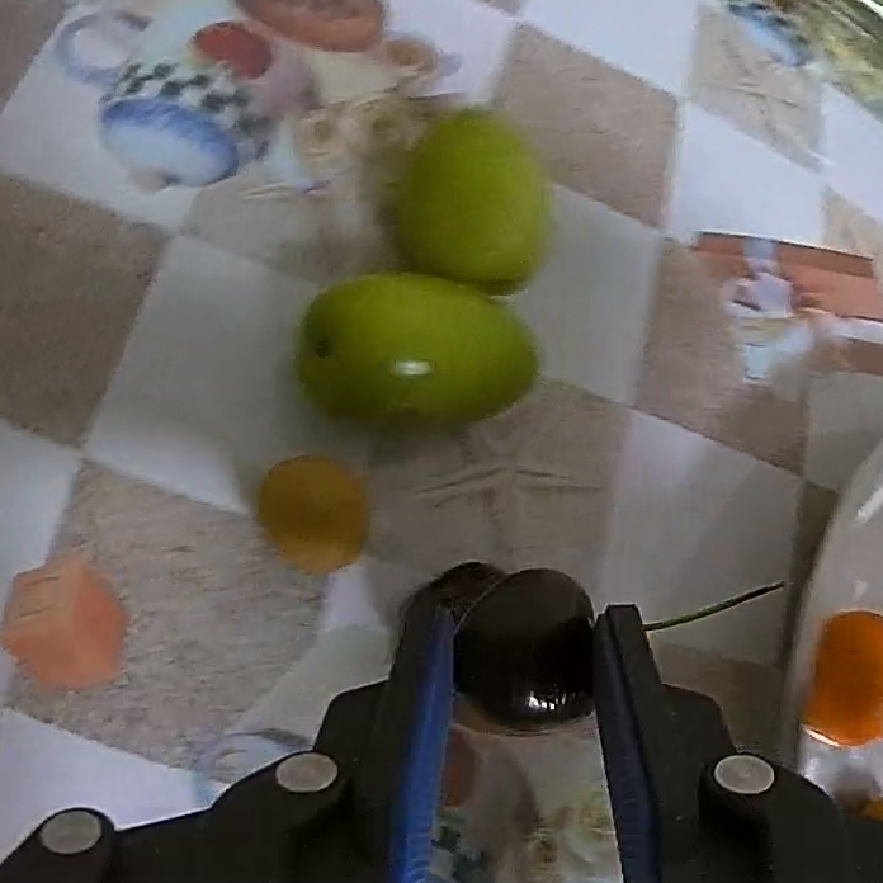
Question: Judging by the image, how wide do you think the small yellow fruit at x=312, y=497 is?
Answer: about 2.4 cm

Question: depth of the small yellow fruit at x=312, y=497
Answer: about 16.1 cm

